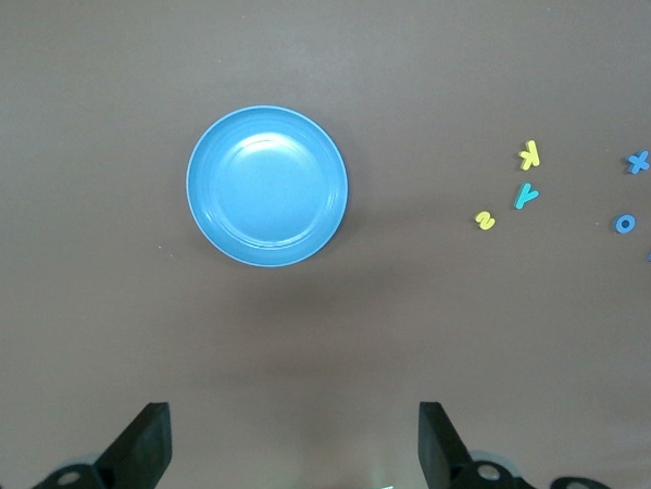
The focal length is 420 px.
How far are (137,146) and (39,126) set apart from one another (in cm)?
12.0

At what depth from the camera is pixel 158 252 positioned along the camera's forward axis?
559mm

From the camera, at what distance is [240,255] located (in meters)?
0.55

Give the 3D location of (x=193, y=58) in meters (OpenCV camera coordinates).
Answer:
(-0.156, -0.221, 0.501)

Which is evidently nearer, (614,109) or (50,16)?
(50,16)

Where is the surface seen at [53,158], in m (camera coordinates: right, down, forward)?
(-0.342, -0.109, 0.525)

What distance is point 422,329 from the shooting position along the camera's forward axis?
59.7 centimetres

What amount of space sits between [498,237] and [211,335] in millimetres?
417

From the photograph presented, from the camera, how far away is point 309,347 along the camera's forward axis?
0.60m

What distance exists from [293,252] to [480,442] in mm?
424

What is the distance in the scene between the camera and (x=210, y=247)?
1.834 ft

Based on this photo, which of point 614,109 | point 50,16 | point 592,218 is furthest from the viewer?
point 592,218

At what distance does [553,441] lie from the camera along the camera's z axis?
25.64 inches

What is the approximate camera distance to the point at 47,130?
0.52 meters

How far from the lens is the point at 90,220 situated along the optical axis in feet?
1.79

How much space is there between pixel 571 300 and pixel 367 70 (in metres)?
0.42

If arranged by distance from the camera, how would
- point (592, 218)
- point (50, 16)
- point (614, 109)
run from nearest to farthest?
point (50, 16) < point (614, 109) < point (592, 218)

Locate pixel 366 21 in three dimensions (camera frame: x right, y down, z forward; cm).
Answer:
(4.8, -26.2, 49.6)

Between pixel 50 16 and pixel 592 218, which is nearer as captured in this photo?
pixel 50 16

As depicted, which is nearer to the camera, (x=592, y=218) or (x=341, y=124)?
(x=341, y=124)

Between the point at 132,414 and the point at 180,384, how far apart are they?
9.4 cm

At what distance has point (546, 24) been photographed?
501mm

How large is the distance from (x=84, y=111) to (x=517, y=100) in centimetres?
53.3
